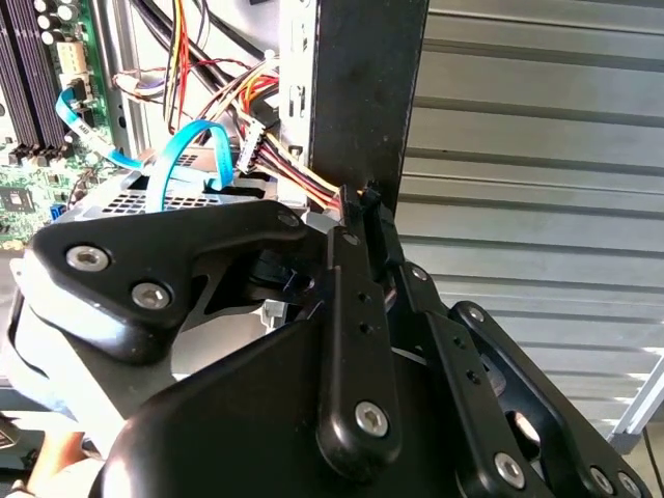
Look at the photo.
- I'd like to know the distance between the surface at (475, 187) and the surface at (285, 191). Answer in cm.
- About 23.3 cm
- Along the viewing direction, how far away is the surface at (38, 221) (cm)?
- About 33.8 cm
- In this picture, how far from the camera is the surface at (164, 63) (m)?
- About 0.291 m
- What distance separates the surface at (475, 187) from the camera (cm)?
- About 34.8 cm
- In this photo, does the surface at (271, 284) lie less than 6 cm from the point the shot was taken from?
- No
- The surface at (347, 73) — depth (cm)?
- About 13.9 cm
